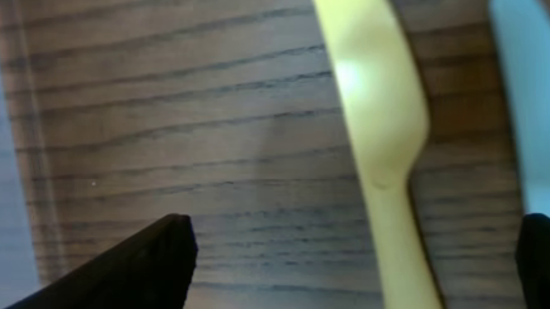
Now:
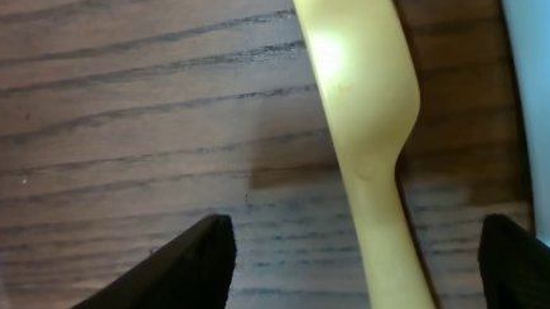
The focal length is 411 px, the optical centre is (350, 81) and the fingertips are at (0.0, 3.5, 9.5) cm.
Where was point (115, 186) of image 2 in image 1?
[167, 190]
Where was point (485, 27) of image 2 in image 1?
[482, 61]
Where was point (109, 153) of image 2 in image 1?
[164, 161]
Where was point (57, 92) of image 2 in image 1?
[126, 109]
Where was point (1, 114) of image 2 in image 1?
[80, 126]
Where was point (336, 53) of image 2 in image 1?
[358, 82]
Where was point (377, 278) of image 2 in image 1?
[390, 279]
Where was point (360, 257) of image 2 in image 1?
[375, 259]
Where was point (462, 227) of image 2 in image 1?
[467, 235]
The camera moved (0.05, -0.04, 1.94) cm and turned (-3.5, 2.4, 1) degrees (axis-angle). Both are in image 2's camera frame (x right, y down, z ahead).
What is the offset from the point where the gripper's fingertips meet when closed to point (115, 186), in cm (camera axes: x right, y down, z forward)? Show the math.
Match in image 1: (167, 190)
Lens distortion: small
Without the rotation = (167, 190) rotated by (3.5, -2.4, -1) degrees = (151, 169)
Disparity in x = 151 - 115 = 36 px
Pixels from centre = 151 - 350 = -199 px
Depth = (focal length · move right - pixels from centre · move ahead) / disparity = (411 · 0.05 - (-199) · 1.94) / 36 = (20.55 - (-386.06)) / 36 = 406.61 / 36 = 11.3 cm
Right of the camera = (x - centre x) · depth / focal length = (115 - 350) · 11.3 / 411 = -6.5 cm
Down from the camera = (y - centre y) · depth / focal length = (186 - 81) · 11.3 / 411 = 2.9 cm
Offset = (right, down, depth) - fingertips = (-6.5, 2.9, 11.3) - (0.0, 3.5, 9.5) = (-6.5, -0.6, 1.8) cm
Between the fingers? no
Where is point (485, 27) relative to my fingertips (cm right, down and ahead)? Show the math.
Match in image 1: (482, 61)
Lens distortion: small
Without the rotation = (482, 61) rotated by (3.5, -2.4, -1) degrees = (463, 34)
Disparity in x = 463 - 485 = -22 px
Pixels from centre = 463 - 350 = 113 px
Depth = (focal length · move right - pixels from centre · move ahead) / disparity = (411 · 0.05 - 113 · 1.94) / (-22) = (20.55 - 219.22) / (-22) = -198.67 / (-22) = 9.0 cm
Right of the camera = (x - centre x) · depth / focal length = (485 - 350) · 9.0 / 411 = 3.0 cm
Down from the camera = (y - centre y) · depth / focal length = (27 - 81) · 9.0 / 411 = -1.2 cm
Offset = (right, down, depth) - fingertips = (3.0, -1.2, 9.0) - (0.0, 3.5, 9.5) = (3.0, -4.7, -0.5) cm
Between the fingers? no
